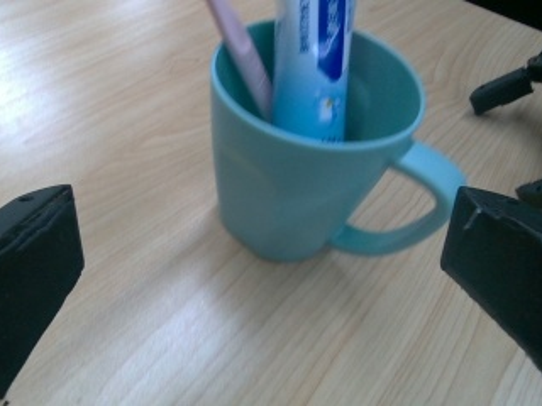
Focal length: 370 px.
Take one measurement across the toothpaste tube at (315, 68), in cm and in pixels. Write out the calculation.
True size ~ 2.9 cm
Endpoints: (276, 66), (346, 71)
Apparent size = sqrt((346 - 276)**2 + (71 - 66)**2) = 70 px
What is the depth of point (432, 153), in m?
0.14
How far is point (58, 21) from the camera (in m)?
0.34
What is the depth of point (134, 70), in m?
0.30
